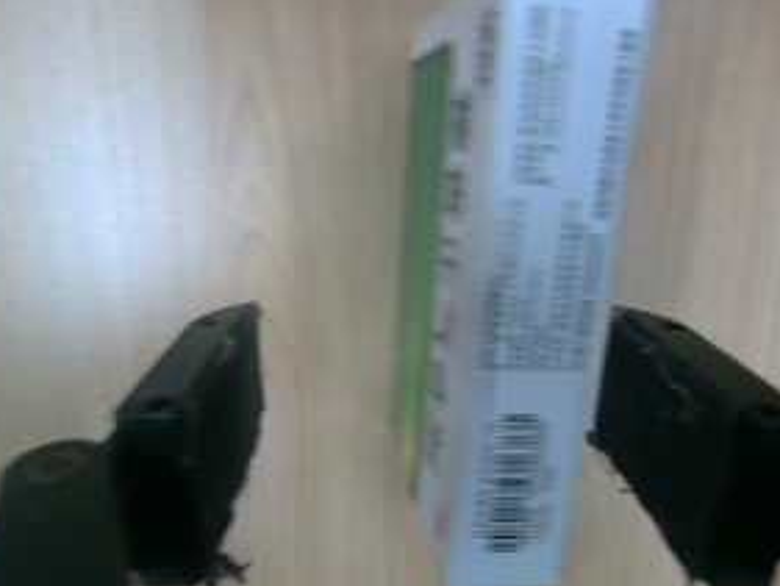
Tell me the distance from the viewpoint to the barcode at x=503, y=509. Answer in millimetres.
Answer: 140
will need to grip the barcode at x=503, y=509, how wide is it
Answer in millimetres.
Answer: 12
